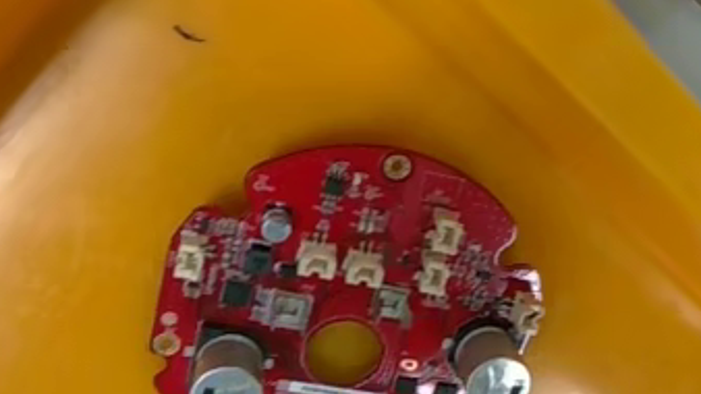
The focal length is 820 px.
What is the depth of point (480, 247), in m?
0.20
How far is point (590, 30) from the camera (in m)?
0.14
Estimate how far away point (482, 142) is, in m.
0.20
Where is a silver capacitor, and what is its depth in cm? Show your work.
Pixel: (227, 378)
Opposite edges: (191, 381), (262, 381)
Apparent span = 262 - 191 = 71 px
True span ≈ 1.5 cm
Distance = focal length * true span / apparent span = 820 * 1.5 / 71 = 17.3 cm
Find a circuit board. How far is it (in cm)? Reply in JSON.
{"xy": [415, 254], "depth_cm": 19.3}
